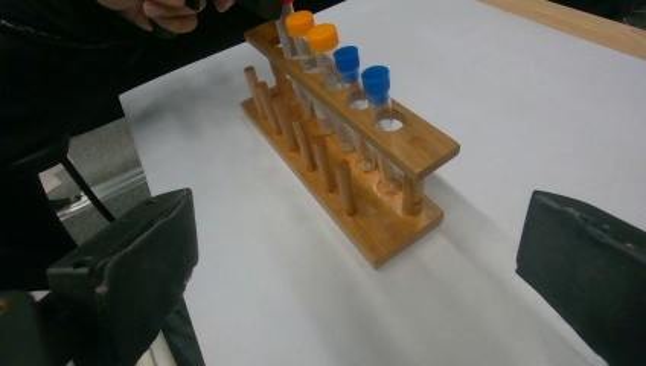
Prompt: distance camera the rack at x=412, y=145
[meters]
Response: 0.200 meters

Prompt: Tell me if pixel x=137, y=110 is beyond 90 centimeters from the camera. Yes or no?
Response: no

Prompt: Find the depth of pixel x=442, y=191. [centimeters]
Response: 27.9 centimeters

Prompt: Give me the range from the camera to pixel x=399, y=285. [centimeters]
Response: 23.3 centimeters

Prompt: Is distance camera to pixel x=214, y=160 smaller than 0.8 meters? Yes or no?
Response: yes

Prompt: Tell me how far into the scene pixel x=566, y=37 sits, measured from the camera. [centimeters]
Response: 39.1 centimeters

